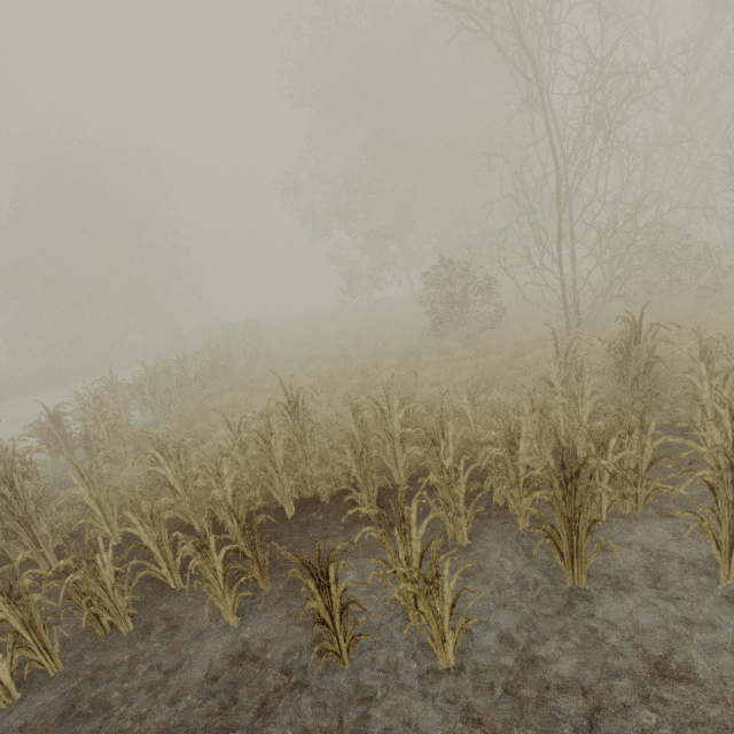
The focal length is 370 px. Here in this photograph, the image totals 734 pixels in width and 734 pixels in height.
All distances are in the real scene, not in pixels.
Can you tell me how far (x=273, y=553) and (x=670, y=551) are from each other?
462cm

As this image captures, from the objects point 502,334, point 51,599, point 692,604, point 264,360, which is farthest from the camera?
point 264,360

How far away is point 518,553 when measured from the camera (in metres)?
4.19

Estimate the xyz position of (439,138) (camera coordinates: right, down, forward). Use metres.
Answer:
(4.56, -14.33, 22.98)

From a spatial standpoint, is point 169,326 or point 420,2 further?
point 169,326

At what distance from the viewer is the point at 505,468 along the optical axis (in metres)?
4.57

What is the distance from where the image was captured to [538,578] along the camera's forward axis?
3.84 m

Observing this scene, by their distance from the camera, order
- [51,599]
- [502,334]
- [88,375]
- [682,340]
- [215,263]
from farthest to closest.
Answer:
[215,263] → [88,375] → [502,334] → [682,340] → [51,599]

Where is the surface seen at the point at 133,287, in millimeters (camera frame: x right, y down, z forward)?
(-18075, -6173, 28422)

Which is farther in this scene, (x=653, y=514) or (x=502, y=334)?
(x=502, y=334)

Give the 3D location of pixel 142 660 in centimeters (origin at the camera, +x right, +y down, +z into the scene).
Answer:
(-236, 308, 386)

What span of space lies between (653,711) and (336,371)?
1025cm

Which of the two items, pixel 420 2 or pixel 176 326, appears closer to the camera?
pixel 420 2

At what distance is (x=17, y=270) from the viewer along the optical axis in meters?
23.0

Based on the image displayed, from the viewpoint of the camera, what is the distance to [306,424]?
612cm

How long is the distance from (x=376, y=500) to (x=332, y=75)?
1041 inches

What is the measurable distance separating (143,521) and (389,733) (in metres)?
3.41

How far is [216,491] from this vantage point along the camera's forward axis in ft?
17.0

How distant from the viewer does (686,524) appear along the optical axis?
13.4 ft

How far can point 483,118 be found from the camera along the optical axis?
22.4 metres

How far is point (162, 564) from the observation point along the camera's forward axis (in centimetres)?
435
